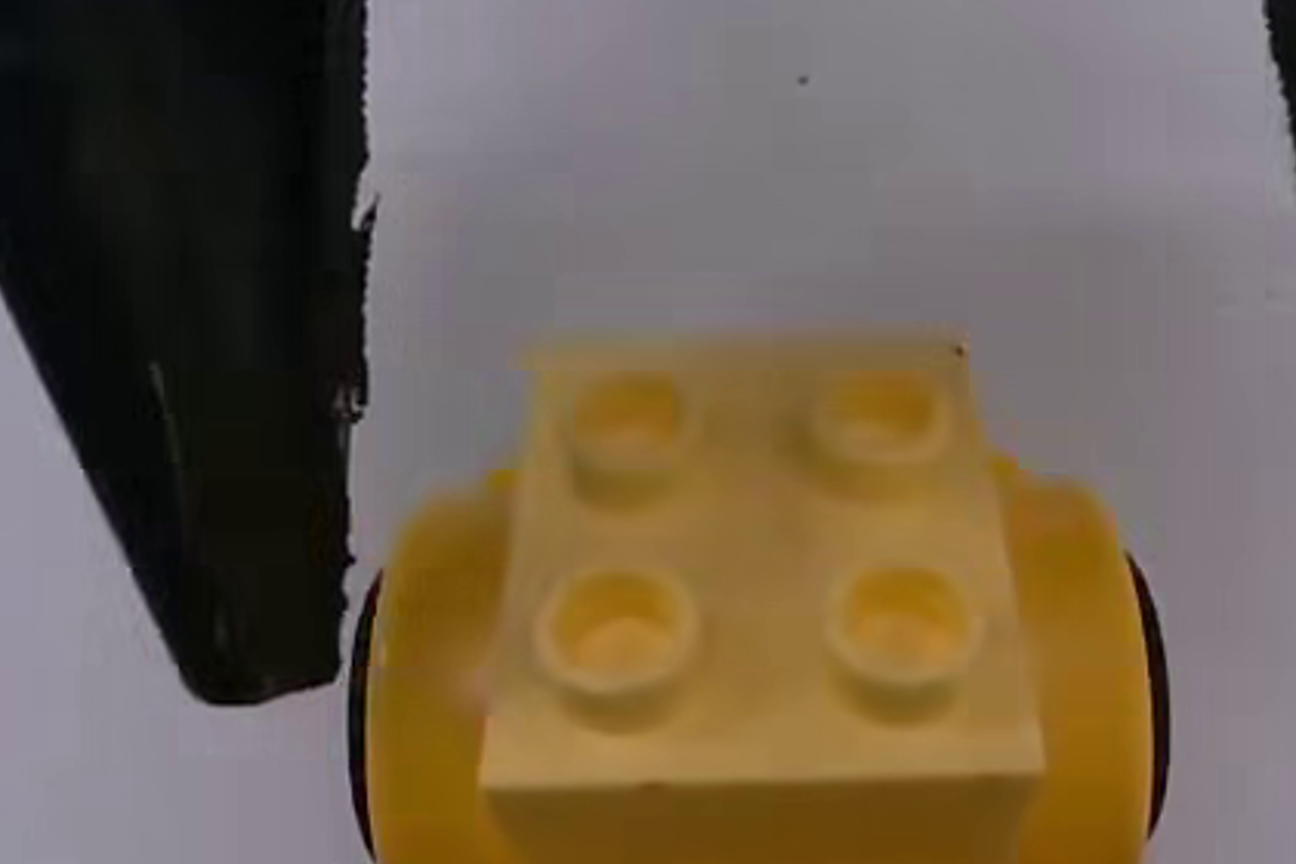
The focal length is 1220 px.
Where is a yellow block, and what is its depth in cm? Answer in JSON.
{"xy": [760, 671], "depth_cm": 7.1}
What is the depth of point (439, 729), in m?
0.083
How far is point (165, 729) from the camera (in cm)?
11.2
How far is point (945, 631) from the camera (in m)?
0.072
